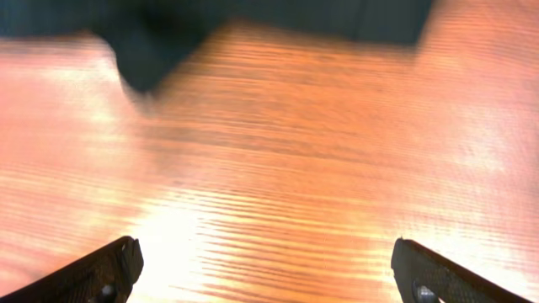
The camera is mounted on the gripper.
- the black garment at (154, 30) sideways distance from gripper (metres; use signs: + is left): 0.105
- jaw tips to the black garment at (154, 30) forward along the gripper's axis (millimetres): 202
